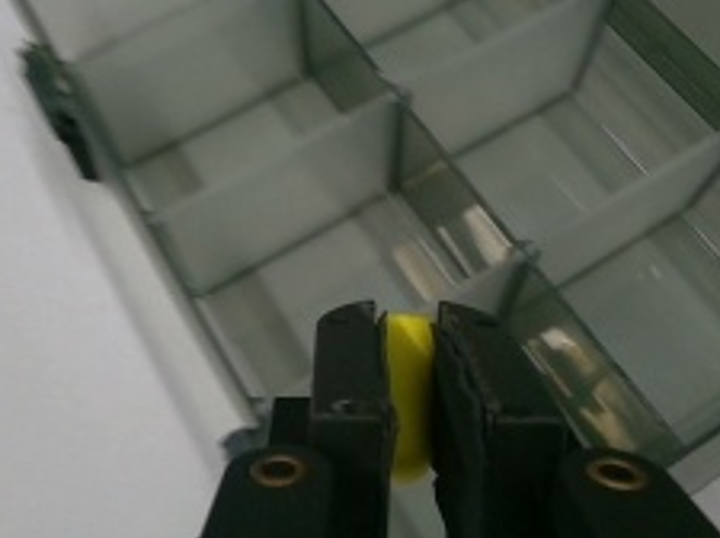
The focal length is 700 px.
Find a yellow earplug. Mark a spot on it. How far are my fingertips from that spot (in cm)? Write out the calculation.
Where the fingertips would meet: pixel (390, 347), depth ≈ 11.2 cm
Yellow earplug: pixel (408, 334), depth ≈ 9.8 cm
Ahead = object depth - fingertip depth = 9.8 - 11.2 = -1.4 cm
Right of the fingertips ≈ 0.1 cm
Down from the fingertips ≈ -0.3 cm
Total distance = √(ahead² + right² + down²) = √((-1.4)² + 0.1² + (-0.3)²) = 1.4 cm
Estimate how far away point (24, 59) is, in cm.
17.8
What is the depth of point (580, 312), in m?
0.18
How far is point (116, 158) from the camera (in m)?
0.20
